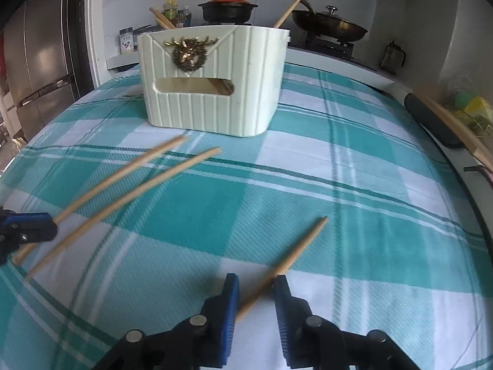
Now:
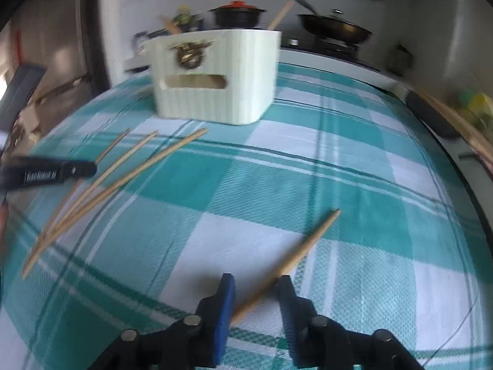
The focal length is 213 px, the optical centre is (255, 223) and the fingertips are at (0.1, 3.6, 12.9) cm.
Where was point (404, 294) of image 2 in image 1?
[425, 325]
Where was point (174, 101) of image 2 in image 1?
[168, 107]
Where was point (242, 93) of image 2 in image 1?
[250, 100]
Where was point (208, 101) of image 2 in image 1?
[208, 109]
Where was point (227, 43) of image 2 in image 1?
[235, 42]
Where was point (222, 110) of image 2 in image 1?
[225, 119]
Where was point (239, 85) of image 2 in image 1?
[247, 91]
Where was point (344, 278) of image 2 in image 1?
[375, 319]
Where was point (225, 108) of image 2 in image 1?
[229, 117]
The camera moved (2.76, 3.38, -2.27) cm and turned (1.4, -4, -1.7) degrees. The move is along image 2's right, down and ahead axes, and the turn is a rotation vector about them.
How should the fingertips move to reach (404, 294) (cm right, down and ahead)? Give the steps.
Match in image 1: (425, 325)
Lens distortion: too large to triangulate
Estimated depth ~ 12.2 cm
Right of the camera ~ 11.0 cm
Down from the camera ~ 5.2 cm
Offset = (right, down, depth) - fingertips = (11.0, 5.2, 12.2) - (0.1, 3.6, 12.9) = (10.9, 1.6, -0.7) cm
Would closing now pinch that exact spot? no
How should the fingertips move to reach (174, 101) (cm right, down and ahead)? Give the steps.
Match in image 1: (168, 107)
Lens distortion: too large to triangulate
Estimated depth ~ 23.7 cm
Right of the camera ~ -10.8 cm
Down from the camera ~ -16.4 cm
Offset = (right, down, depth) - fingertips = (-10.8, -16.4, 23.7) - (0.1, 3.6, 12.9) = (-10.9, -20.0, 10.8) cm
Would closing now pinch that exact spot? no
